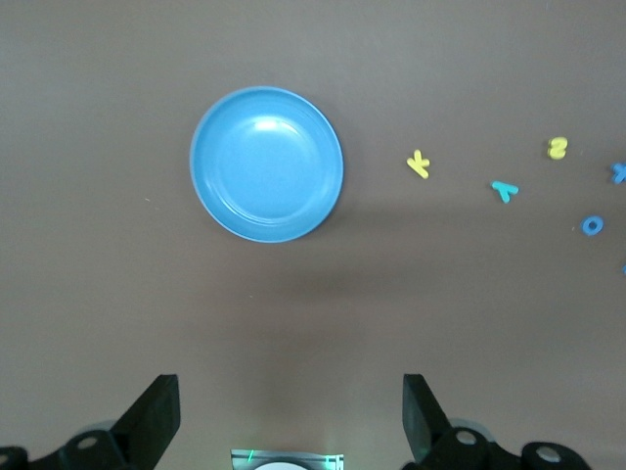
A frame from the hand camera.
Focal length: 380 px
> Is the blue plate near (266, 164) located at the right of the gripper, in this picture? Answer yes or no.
No.
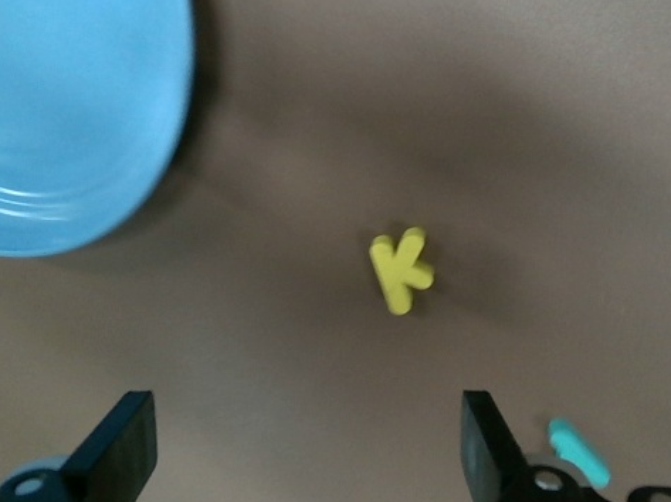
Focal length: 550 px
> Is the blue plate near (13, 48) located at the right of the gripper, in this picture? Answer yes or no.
No.
